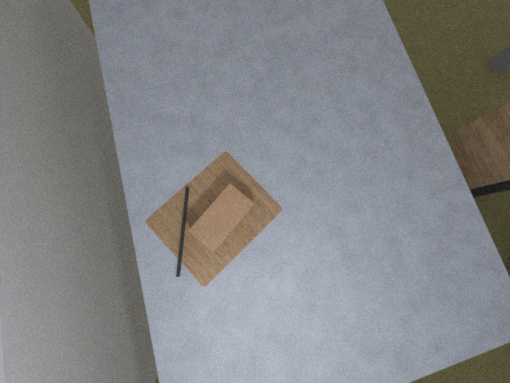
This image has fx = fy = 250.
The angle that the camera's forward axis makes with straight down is 13°.
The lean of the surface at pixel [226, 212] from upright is 90°.
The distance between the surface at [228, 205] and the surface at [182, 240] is 17.1cm.
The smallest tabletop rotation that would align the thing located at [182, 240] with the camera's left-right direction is 87°.
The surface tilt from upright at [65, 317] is 0°.
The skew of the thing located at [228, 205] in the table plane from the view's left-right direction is 51°.
